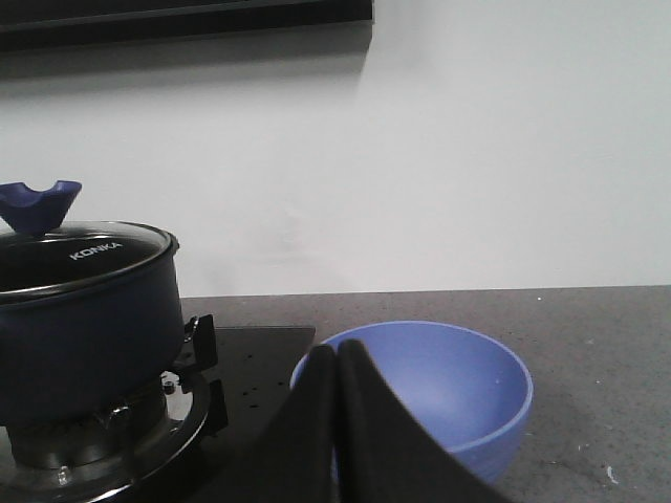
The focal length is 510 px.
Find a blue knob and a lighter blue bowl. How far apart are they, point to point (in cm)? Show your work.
Blue knob: pixel (37, 204), depth ≈ 35.3 cm
Lighter blue bowl: pixel (440, 383), depth ≈ 37.9 cm
Offset across the image ≈ 30.9 cm
Depth offset = 37.9 - 35.3 = 2.6 cm
Distance = √(offset across the image² + depth offset²) = √(30.9² + 2.6²) = 31.0 cm
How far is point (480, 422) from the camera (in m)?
0.359
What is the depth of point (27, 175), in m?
0.641
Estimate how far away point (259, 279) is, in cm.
66.7
